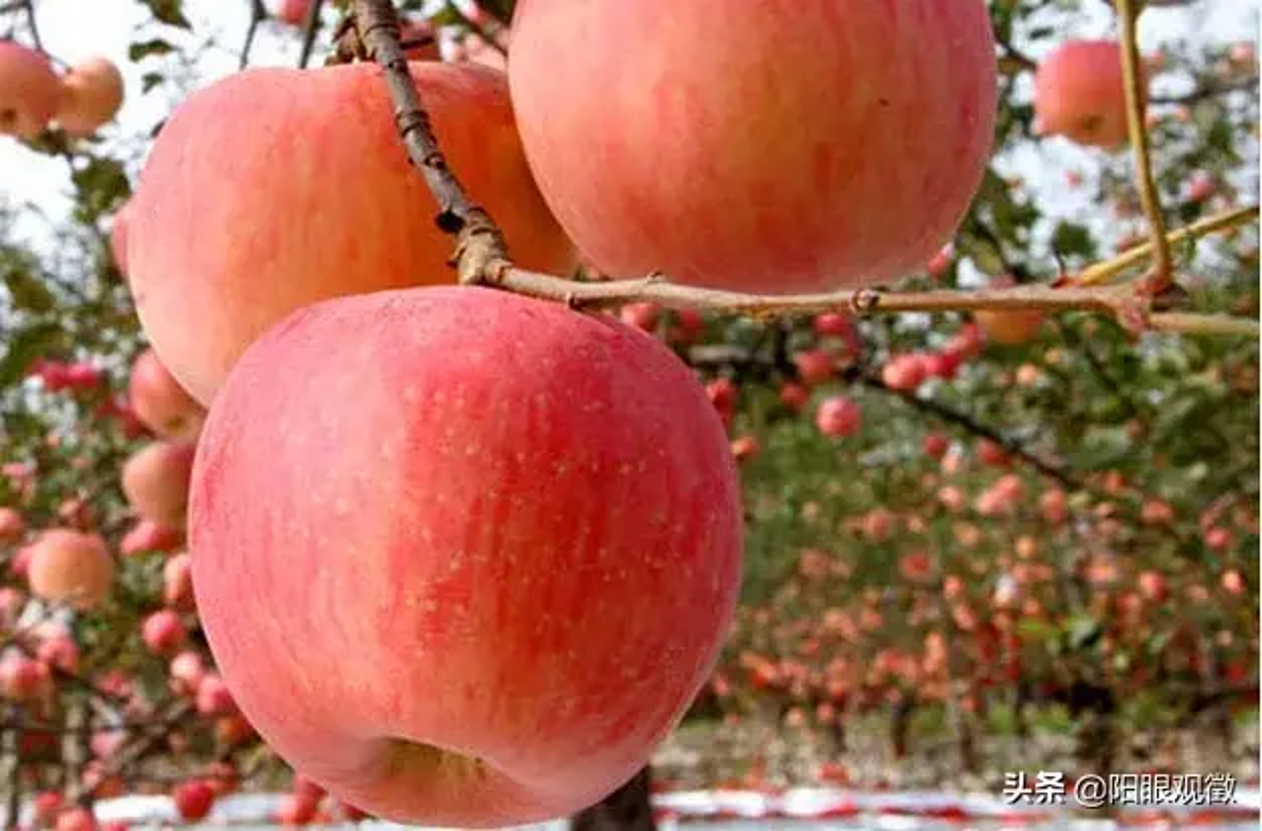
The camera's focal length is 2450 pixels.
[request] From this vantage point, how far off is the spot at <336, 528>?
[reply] 37.5 centimeters
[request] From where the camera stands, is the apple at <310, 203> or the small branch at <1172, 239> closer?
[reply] the small branch
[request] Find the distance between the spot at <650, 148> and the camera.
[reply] 42.2 centimeters
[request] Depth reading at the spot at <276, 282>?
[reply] 43.9 centimeters
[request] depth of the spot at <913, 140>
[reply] 42.2 centimeters
